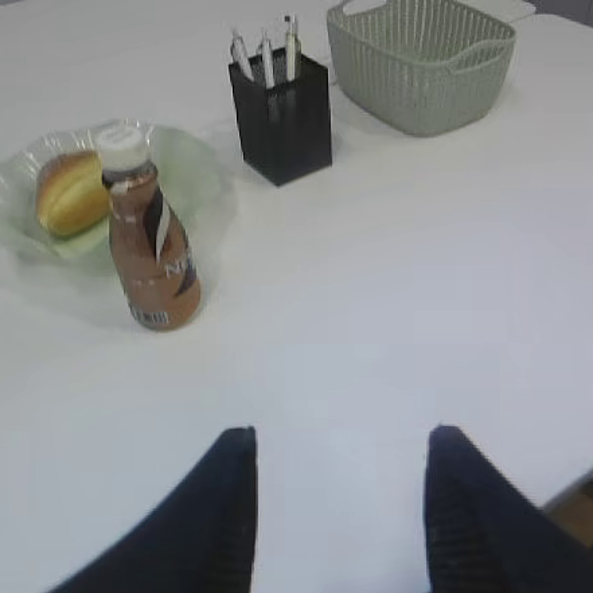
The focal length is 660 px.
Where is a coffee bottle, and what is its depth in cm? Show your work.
Location: (149, 248)
Edge pixels: (109, 239), (177, 216)
Span in the image = √((177 - 109)² + (239 - 216)²) = 72 px
Actual span ≈ 5.1 cm
Distance = focal length × actual span / span in the image = 660 × 5.1 / 72 = 46.7 cm
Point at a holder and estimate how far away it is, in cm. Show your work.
Location: (284, 120)
Edge pixels: (238, 125), (329, 110)
Span in the image = √((329 - 238)² + (125 - 110)²) = 92 px
Actual span ≈ 9.5 cm
Distance = focal length × actual span / span in the image = 660 × 9.5 / 92 = 68.2 cm
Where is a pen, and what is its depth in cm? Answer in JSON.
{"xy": [240, 53], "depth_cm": 64.2}
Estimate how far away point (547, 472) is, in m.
0.431
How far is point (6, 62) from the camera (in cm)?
90.9
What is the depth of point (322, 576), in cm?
38.7
